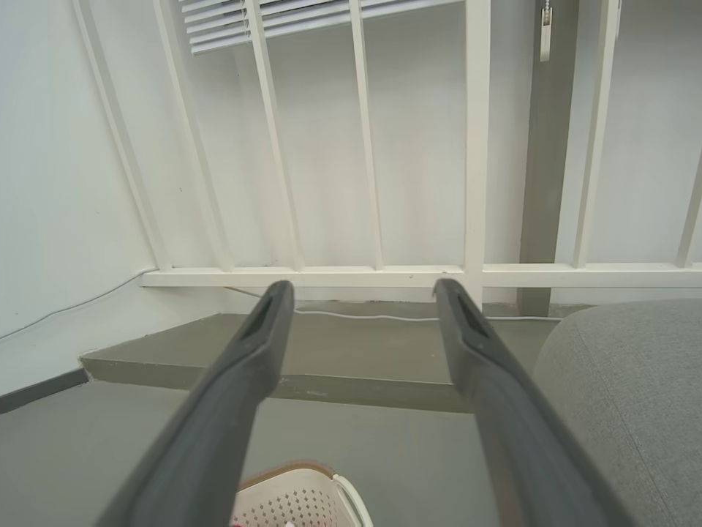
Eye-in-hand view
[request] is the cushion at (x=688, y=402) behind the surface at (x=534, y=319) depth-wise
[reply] No.
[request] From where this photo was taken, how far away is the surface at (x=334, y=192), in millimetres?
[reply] Approx. 1013 mm.
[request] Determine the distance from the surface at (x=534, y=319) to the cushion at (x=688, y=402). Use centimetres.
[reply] Approx. 62.0 cm.
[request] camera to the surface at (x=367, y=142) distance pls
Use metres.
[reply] Approx. 0.698 m.
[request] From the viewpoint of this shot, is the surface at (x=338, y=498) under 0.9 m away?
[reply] Yes.
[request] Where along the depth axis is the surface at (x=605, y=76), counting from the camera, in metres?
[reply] Approx. 0.571 m.
